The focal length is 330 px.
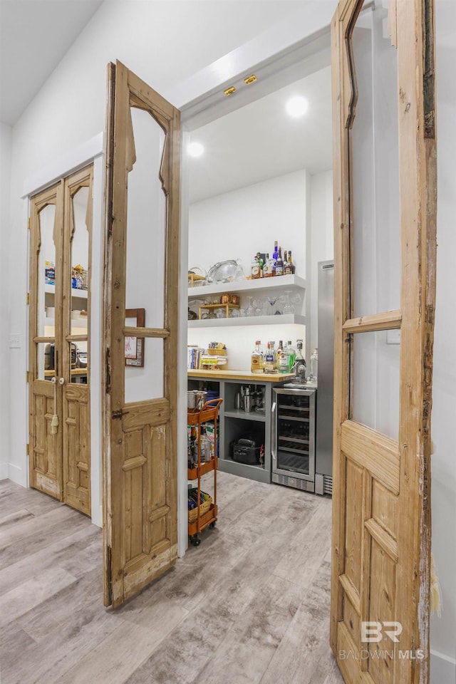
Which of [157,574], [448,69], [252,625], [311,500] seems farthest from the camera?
[311,500]

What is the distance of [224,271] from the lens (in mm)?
4227

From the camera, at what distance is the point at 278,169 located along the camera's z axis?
3.74 metres

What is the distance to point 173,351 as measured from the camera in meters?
1.88

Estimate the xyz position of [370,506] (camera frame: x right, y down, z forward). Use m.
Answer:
(0.44, 0.51, 1.04)

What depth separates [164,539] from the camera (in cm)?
182

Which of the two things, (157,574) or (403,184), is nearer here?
(403,184)

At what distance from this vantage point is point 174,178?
1.88m

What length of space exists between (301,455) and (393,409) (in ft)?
6.97

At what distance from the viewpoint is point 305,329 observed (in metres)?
3.70

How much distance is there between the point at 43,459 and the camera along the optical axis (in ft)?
9.24

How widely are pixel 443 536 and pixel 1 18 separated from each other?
3930 millimetres

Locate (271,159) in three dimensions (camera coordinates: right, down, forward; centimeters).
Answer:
(46, -194, 355)

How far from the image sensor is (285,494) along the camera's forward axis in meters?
2.78

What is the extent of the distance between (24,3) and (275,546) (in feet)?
13.0

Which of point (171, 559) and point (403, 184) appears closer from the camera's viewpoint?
point (403, 184)

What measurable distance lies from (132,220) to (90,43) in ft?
5.29

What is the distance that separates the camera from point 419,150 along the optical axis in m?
0.76

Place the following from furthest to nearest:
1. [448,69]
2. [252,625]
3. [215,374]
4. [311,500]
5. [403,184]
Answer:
[215,374] → [311,500] → [252,625] → [448,69] → [403,184]

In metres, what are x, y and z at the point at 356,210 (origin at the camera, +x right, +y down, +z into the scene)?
(0.47, -0.48, 1.21)

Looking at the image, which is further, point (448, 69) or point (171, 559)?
point (171, 559)

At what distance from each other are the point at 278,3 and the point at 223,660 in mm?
2783

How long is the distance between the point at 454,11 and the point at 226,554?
257 centimetres
